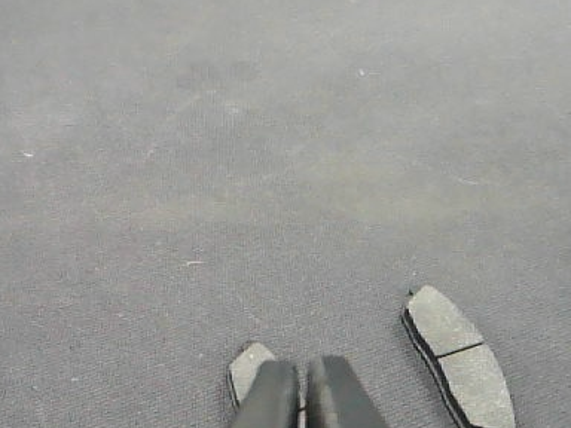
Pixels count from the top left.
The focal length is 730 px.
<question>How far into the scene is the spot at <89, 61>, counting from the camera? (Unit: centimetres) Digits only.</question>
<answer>62.8</answer>
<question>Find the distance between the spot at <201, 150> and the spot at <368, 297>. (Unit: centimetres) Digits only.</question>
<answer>17.8</answer>
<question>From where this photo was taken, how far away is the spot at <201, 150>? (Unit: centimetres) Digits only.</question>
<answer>54.8</answer>
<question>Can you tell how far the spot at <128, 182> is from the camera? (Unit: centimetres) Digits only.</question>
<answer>52.2</answer>
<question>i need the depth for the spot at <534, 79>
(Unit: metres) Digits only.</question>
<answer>0.628</answer>
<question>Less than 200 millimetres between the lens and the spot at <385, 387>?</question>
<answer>no</answer>
